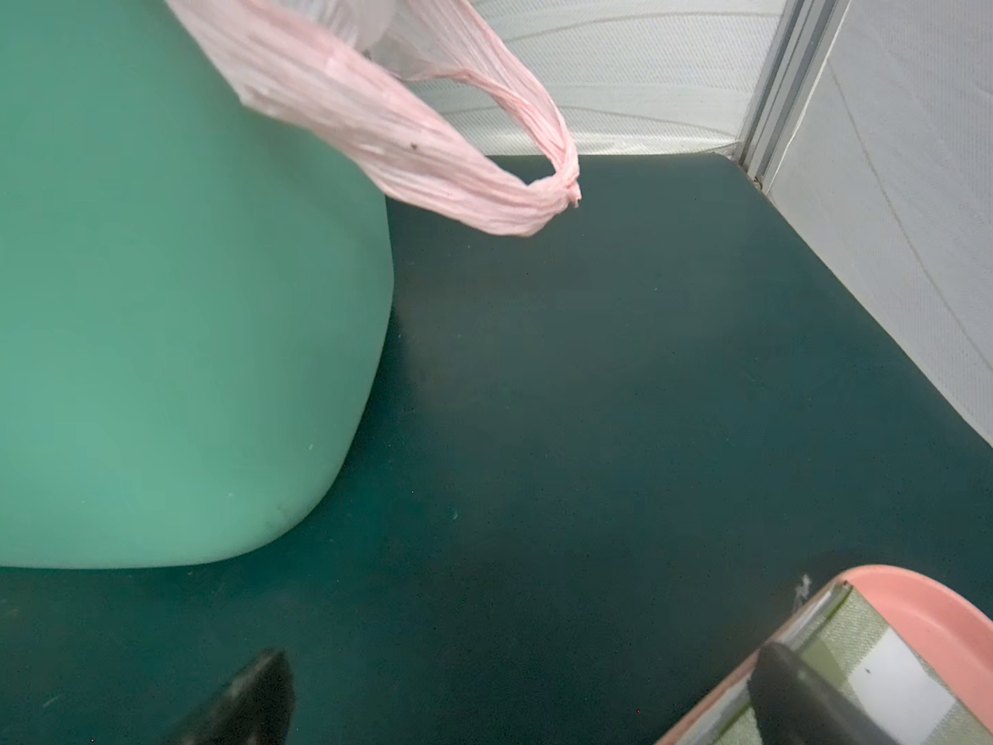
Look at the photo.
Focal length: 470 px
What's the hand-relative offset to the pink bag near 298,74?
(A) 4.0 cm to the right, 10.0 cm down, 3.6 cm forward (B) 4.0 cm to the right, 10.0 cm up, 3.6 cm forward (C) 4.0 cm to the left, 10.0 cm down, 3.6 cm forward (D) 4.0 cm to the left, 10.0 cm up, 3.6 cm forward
D
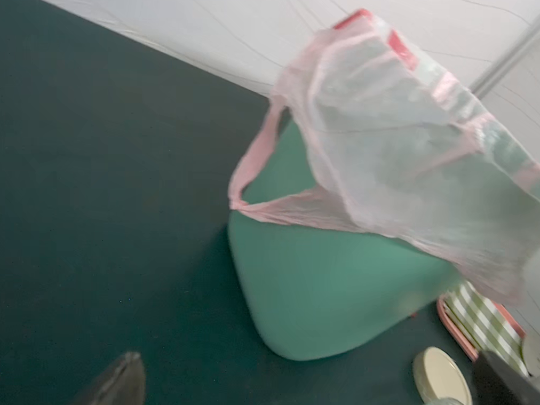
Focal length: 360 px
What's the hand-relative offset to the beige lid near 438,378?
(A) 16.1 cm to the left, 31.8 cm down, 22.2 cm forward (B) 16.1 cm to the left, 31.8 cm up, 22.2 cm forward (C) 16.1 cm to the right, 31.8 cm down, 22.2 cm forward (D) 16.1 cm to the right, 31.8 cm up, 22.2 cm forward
C
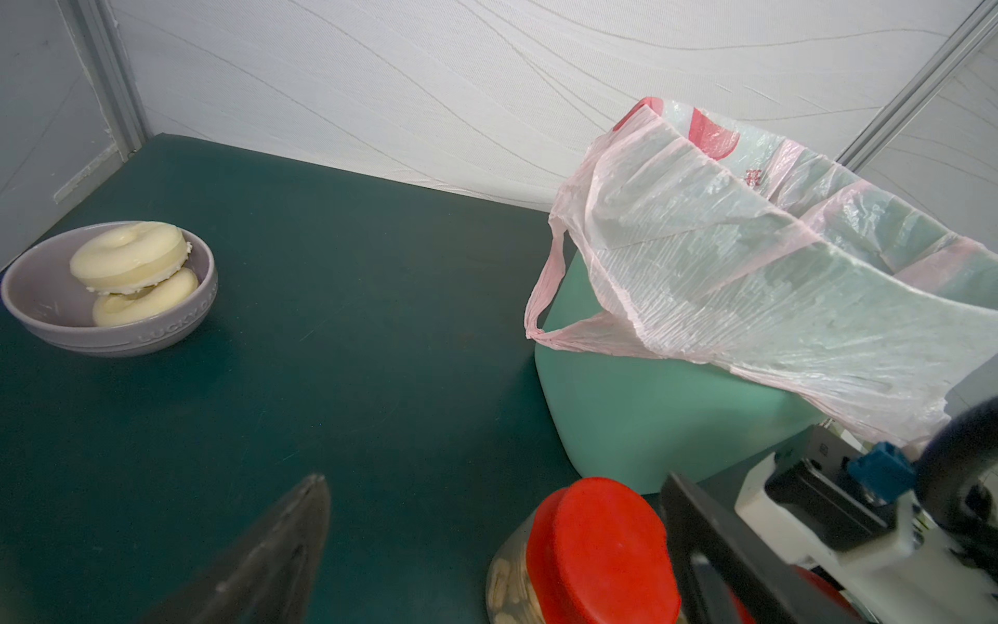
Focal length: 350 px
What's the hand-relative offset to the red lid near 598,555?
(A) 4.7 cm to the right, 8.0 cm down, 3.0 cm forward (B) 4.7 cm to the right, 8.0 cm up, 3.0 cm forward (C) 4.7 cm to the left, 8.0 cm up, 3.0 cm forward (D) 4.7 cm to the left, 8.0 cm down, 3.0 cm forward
A
